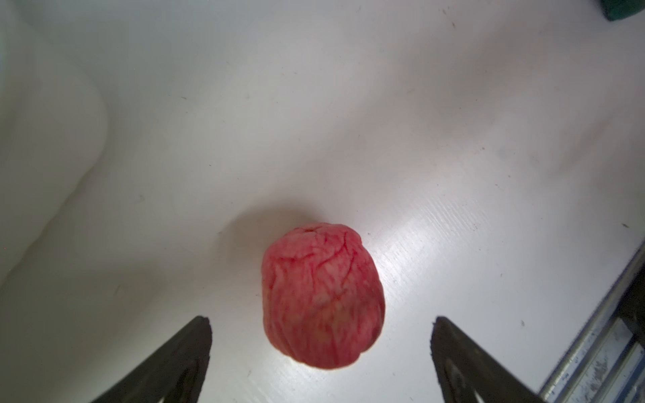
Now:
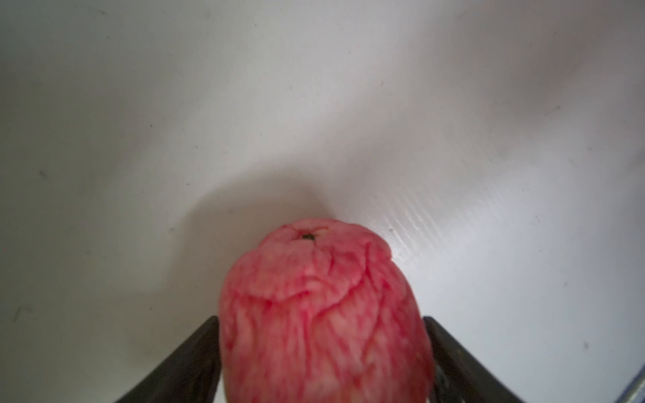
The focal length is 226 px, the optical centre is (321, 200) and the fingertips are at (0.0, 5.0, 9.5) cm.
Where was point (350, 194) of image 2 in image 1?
[340, 209]
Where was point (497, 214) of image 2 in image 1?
[444, 222]
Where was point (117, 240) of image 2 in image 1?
[184, 239]
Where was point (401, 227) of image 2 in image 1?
[375, 232]
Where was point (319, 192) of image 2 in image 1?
[319, 208]
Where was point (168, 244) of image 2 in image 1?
[217, 242]
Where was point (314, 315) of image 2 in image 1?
[317, 265]
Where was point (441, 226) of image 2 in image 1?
[403, 233]
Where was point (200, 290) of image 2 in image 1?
[236, 274]
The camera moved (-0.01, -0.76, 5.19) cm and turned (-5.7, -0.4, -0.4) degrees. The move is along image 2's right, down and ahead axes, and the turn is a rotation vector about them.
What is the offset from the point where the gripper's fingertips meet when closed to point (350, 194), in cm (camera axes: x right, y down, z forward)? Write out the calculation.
Match in image 1: (340, 209)
Lens distortion: small
Corrected for the turn = (340, 209) rotated by (5.7, 0.4, 0.4) degrees = (342, 187)
Parallax in x = 342 - 350 = -8 px, too small to triangulate
Depth by eye ≈ 11.1 cm
Right of the camera = (x - centre x) * depth / focal length = (350 - 321) * 11.1 / 226 = 1.4 cm
Down from the camera = (y - centre y) * depth / focal length = (194 - 200) * 11.1 / 226 = -0.3 cm
From the fingertips = (right, down, depth) - fingertips = (1.4, -0.3, 11.1) - (0.0, 5.0, 9.5) = (1.4, -5.3, 1.6) cm
Between the fingers? no
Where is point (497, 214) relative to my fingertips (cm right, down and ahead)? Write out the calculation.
Match in image 1: (444, 222)
Lens distortion: small
Corrected for the turn = (444, 222) rotated by (5.7, 0.4, 0.4) degrees = (445, 200)
Parallax in x = 445 - 497 = -52 px
Pixels from centre = 445 - 321 = 124 px
Depth = (focal length * move right - pixels from centre * move ahead) / parallax = (226 * (-0.01) - 124 * 5.19) / (-52) = (-2.26 - 643.56) / (-52) = -645.82 / (-52) = 12.4 cm
Right of the camera = (x - centre x) * depth / focal length = (497 - 321) * 12.4 / 226 = 9.7 cm
Down from the camera = (y - centre y) * depth / focal length = (214 - 200) * 12.4 / 226 = 0.8 cm
From the fingertips = (right, down, depth) - fingertips = (9.7, 0.8, 12.4) - (0.0, 5.0, 9.5) = (9.7, -4.2, 2.9) cm
Between the fingers? no
